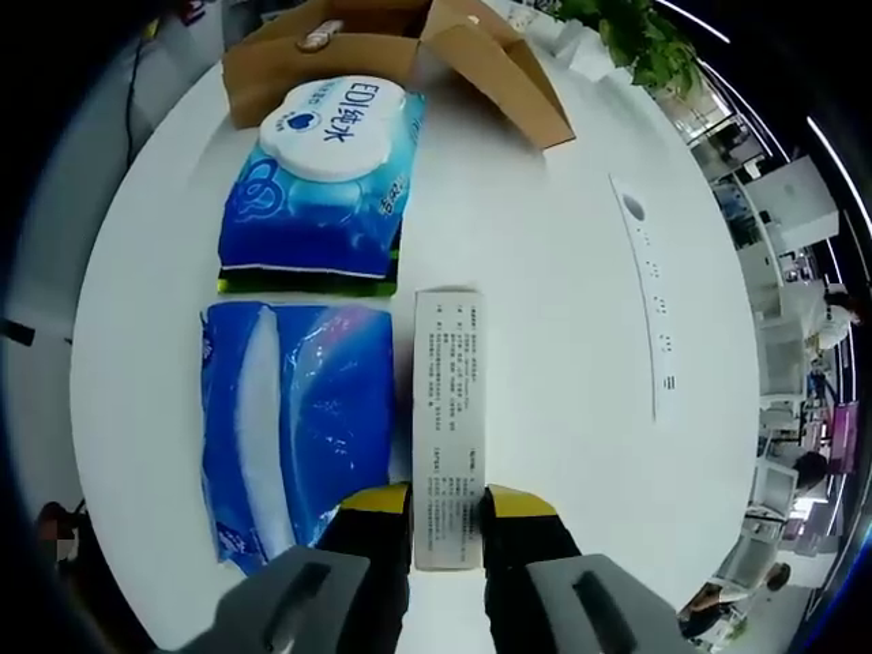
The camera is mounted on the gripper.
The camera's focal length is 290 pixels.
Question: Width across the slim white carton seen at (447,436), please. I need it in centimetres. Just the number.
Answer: 2.6

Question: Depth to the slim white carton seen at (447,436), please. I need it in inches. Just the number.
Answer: 4.0

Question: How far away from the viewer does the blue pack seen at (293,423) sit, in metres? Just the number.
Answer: 0.091

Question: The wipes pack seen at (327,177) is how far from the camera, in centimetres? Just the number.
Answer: 10.2

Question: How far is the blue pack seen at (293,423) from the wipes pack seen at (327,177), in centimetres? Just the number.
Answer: 10.3

